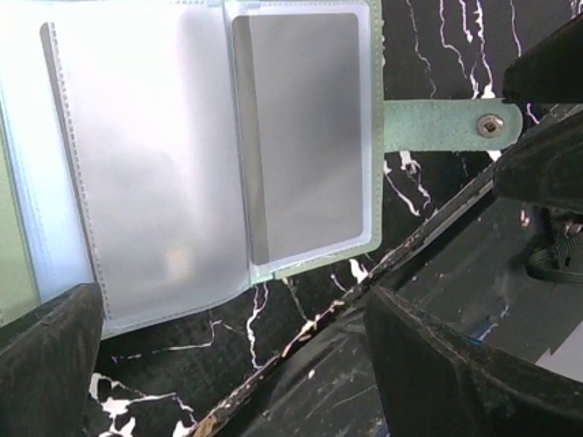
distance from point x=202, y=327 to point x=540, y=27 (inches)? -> 9 inches.
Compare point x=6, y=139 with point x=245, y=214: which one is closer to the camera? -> Point x=6, y=139.
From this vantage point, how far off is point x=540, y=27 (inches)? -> 12 inches.
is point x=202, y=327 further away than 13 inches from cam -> No.
